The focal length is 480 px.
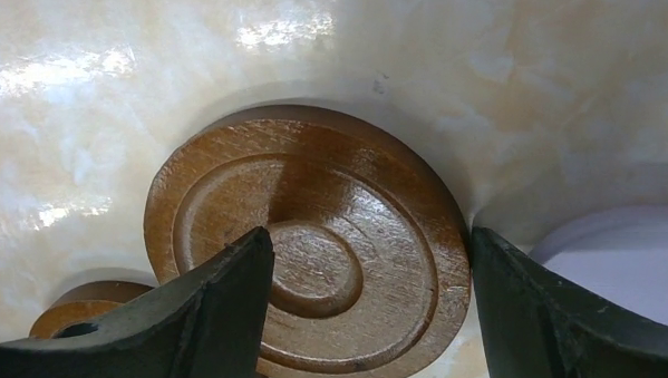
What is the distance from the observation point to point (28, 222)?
20.0 cm

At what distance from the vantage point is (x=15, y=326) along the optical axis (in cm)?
23.6

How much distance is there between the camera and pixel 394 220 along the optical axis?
0.143 meters

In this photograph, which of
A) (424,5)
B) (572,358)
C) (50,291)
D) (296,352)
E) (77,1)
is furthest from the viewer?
(50,291)

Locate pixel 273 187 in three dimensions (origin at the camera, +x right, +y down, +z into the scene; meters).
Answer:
(-0.018, 0.000, 0.149)

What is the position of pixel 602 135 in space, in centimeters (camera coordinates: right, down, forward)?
(7.3, -1.5, 12.5)

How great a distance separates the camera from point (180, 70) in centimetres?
15.0

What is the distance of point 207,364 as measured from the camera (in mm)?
91

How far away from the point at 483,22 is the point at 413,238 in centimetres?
6.4

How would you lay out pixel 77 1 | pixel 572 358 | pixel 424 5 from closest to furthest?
pixel 572 358
pixel 424 5
pixel 77 1

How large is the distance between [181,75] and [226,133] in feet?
0.080

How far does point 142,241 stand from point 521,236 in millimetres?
137

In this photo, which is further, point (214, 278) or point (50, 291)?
point (50, 291)

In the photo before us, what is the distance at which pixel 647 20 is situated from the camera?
0.110 m

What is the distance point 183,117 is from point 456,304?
106mm

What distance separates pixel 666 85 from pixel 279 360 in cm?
15.4

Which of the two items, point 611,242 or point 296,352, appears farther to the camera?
point 296,352

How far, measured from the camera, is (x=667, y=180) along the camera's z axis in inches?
4.92

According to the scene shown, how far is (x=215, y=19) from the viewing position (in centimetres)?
13.9

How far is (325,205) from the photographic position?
0.147 metres

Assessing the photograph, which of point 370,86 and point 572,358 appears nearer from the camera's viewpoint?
point 572,358

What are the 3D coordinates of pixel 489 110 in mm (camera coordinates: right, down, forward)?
(43, -22, 130)
